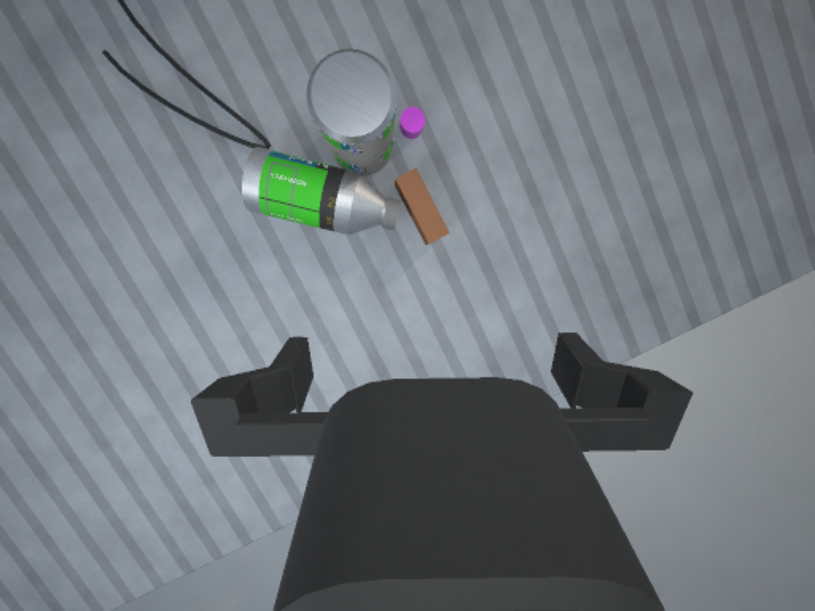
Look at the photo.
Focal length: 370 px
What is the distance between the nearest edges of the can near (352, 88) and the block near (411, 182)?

0.021 m

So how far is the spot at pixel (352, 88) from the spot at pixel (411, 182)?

0.110 m

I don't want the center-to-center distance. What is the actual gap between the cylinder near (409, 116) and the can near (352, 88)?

0.010 m

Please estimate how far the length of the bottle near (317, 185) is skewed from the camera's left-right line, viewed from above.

13°

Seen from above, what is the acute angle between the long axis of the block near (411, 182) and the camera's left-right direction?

62°

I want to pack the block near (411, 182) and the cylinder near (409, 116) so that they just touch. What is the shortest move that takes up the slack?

0.037 m

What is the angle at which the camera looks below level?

82°

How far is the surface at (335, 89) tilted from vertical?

90°

